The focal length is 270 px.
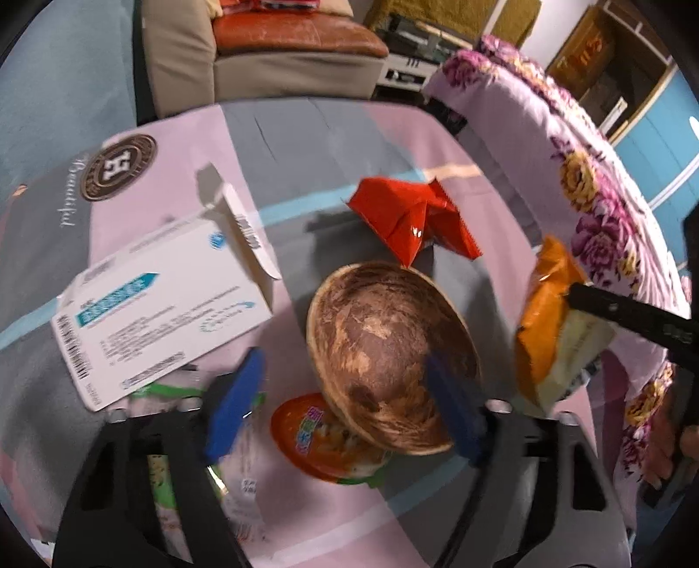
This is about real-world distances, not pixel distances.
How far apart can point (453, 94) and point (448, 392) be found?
0.73 meters

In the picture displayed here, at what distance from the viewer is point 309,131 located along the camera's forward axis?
218 millimetres

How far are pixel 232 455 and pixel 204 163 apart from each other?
20.4 cm

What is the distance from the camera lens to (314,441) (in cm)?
11.0

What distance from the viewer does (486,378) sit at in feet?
0.53

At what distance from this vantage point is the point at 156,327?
10.9cm

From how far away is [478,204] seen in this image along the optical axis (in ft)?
0.77

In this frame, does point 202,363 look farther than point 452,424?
Yes

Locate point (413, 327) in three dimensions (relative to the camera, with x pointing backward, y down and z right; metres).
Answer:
(-0.161, 0.027, 0.045)

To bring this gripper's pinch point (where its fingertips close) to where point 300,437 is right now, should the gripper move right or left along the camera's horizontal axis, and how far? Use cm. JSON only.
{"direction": "left", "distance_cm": 2.0}

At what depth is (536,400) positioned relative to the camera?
105mm

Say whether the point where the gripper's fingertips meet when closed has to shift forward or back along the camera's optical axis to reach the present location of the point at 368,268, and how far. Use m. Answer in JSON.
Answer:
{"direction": "forward", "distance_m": 0.019}

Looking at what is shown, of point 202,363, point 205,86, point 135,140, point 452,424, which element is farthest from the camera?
point 205,86

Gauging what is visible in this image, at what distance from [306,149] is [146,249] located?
0.498ft

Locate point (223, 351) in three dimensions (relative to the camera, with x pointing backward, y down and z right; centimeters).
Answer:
(-13.2, 3.6, -6.4)

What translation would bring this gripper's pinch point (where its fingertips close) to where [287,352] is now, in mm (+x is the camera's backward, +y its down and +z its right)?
(-11, 2, -30)

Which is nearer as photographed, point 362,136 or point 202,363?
point 202,363

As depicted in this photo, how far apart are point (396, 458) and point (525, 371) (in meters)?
0.09

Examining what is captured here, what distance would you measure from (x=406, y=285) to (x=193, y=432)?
13.6cm

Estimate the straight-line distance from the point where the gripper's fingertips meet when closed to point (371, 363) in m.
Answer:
0.03

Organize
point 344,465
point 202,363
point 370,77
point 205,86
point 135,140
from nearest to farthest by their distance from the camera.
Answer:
point 344,465, point 202,363, point 135,140, point 205,86, point 370,77

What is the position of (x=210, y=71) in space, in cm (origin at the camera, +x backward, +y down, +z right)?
(-58.9, -69.1, -42.6)

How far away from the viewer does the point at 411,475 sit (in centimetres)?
12.7

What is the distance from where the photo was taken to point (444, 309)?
0.502 feet

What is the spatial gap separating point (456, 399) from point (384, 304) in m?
0.09

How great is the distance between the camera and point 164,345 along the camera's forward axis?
0.11 m

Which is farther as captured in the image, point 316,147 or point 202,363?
point 316,147
